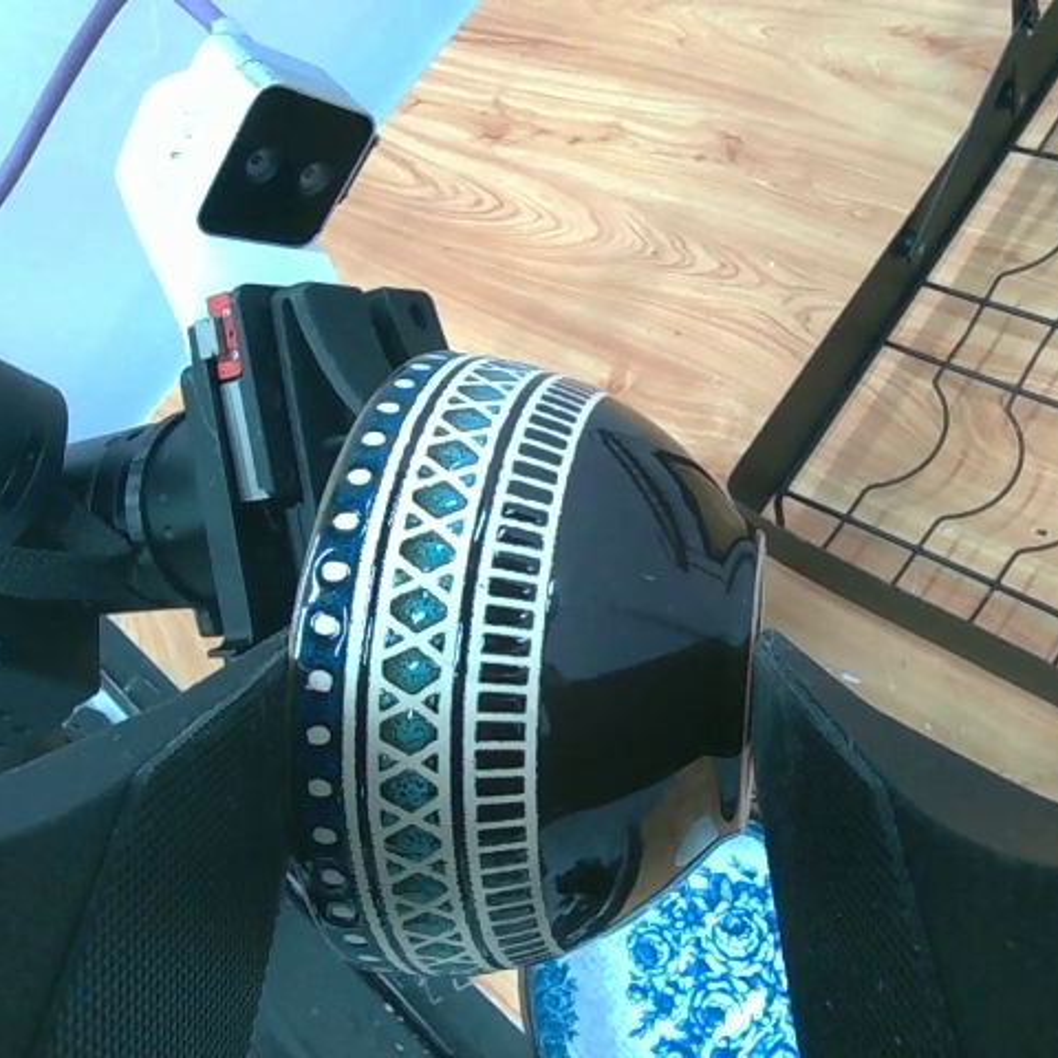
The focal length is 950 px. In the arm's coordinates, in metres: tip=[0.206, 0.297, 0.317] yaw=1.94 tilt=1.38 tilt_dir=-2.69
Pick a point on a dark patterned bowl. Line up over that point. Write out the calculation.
Dark patterned bowl: pixel (527, 662)
Spot straight below the gripper: (533, 647)
Error right in the image ≈ 0.011 m
Error up in the image ≈ -0.013 m
Image right, in the arm's axes = (cos(yaw), sin(yaw)) = (cos(1.94), sin(1.94)) = (-0.361, 0.933)
Image up, in the arm's axes = (-sin(yaw), cos(yaw)) = (-0.933, -0.361)
Move = error right × image right + error up × image up = 0.011 × (-0.361, 0.933) + (-0.013) × (-0.933, -0.361) = (0.008, 0.015) m
New position = tip + move = (0.206, 0.297) + (0.008, 0.015) = (0.214, 0.312) m
Distance to move = √(0.008² + 0.015²) = 0.017 m
Lined up to begin with (within 0.02 m)? 0.017 < 0.02, so yes
